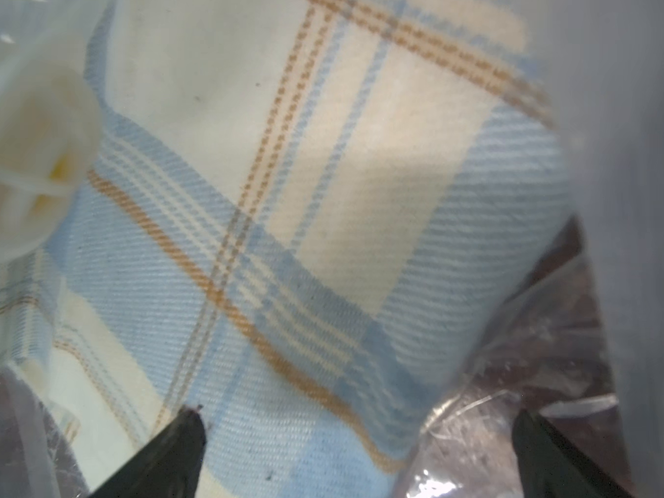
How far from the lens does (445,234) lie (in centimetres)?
9.4

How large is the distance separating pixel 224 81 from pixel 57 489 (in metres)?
0.313

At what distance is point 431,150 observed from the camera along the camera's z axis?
89 millimetres

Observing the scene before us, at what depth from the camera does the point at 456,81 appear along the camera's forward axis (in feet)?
0.272

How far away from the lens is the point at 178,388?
0.486 feet

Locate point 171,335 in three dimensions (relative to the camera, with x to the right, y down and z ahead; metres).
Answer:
(-0.066, 0.033, 0.144)

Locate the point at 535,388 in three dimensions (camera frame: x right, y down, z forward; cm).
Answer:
(6.8, 4.3, 10.5)

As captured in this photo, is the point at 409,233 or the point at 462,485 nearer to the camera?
the point at 409,233

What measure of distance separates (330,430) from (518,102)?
0.118 metres

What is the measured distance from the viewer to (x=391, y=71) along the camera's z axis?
0.294 ft

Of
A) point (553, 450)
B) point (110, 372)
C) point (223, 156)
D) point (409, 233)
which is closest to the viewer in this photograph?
point (553, 450)

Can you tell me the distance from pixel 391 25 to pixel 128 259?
0.133 metres

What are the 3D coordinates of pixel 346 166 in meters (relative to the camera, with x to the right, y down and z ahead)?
(0.005, -0.024, 0.100)

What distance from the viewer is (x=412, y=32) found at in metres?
0.085

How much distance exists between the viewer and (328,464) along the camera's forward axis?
12.8 cm

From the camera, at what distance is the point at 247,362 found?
133 mm

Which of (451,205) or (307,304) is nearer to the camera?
(451,205)

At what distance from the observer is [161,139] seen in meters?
0.129

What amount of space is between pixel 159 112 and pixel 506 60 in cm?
11.6

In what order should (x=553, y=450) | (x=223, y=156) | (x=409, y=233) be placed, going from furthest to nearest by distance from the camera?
1. (x=223, y=156)
2. (x=409, y=233)
3. (x=553, y=450)

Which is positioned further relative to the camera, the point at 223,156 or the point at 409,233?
the point at 223,156

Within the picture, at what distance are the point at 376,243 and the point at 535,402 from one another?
7.3 centimetres

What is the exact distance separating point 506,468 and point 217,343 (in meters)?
0.114
